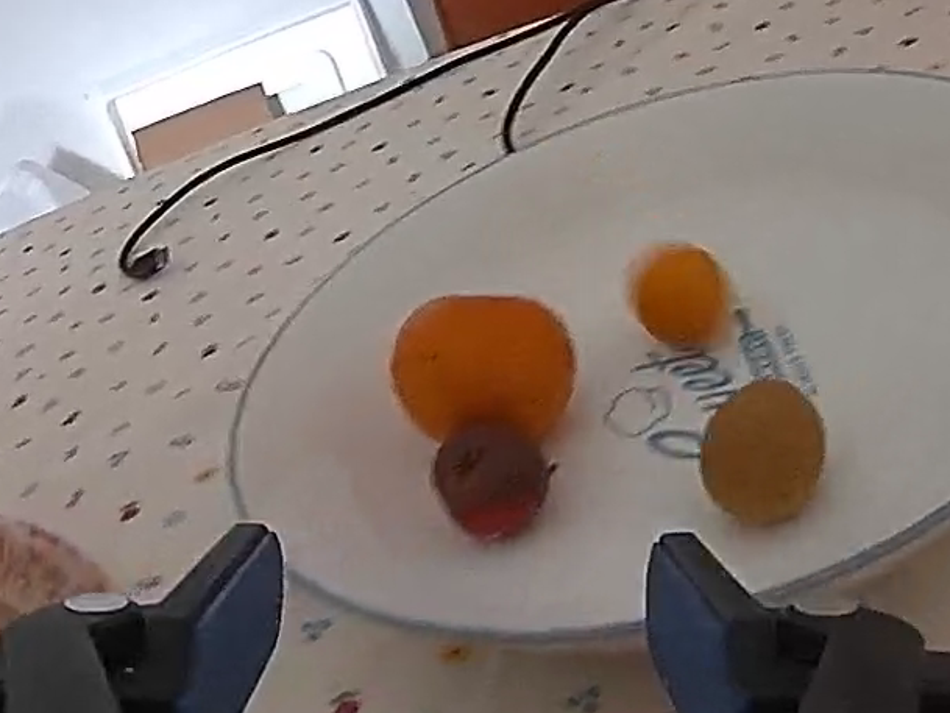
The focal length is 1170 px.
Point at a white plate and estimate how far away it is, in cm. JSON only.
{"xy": [924, 248], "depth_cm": 27.0}
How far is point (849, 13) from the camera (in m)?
0.459
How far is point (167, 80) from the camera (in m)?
1.869
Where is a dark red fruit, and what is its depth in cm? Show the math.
Location: (490, 473)
Edges: (454, 432), (530, 524)
Apparent size = sqrt((530 - 454)**2 + (524 - 432)**2) = 119 px
True size ~ 2.6 cm
Distance = focal length * true size / apparent size = 1170 * 2.6 / 119 = 25.6 cm
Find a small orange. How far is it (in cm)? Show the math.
Location: (473, 353)
Edges: (390, 369), (574, 367)
Apparent size = sqrt((574 - 390)**2 + (369 - 367)**2) = 184 px
True size ~ 4.3 cm
Distance = focal length * true size / apparent size = 1170 * 4.3 / 184 = 27.3 cm
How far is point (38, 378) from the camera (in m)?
0.446
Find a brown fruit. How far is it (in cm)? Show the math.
Location: (768, 439)
Edges: (763, 381), (763, 524)
Apparent size = 524 - 381 = 143 px
True size ~ 2.8 cm
Distance = focal length * true size / apparent size = 1170 * 2.8 / 143 = 22.9 cm
